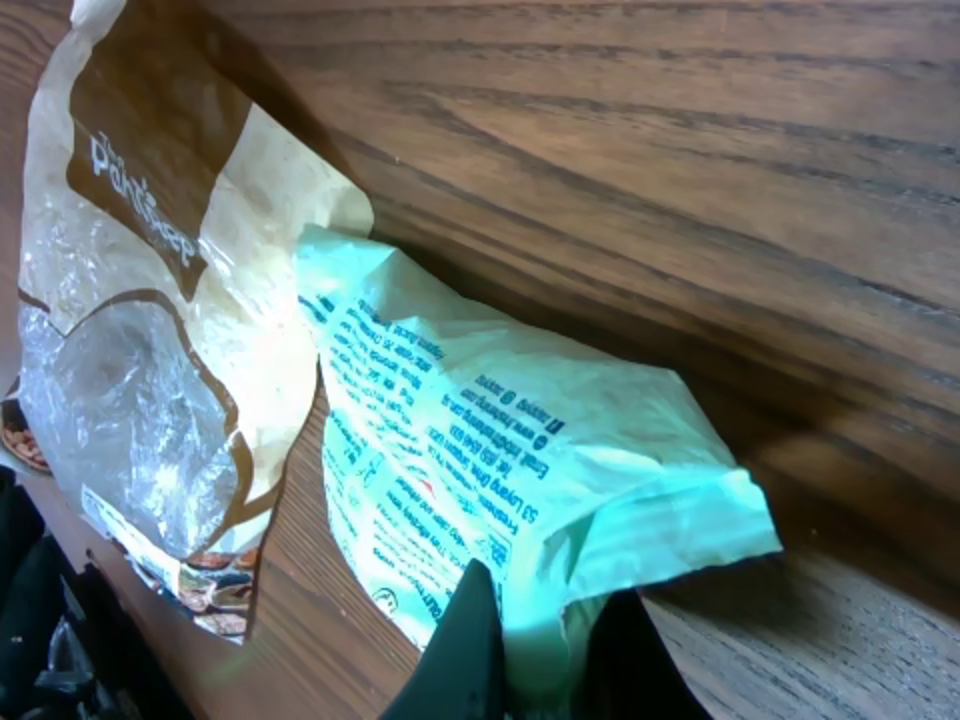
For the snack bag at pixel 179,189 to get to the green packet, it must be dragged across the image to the right.
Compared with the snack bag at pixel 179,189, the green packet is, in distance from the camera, closer.
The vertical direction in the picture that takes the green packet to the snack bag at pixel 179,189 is up.
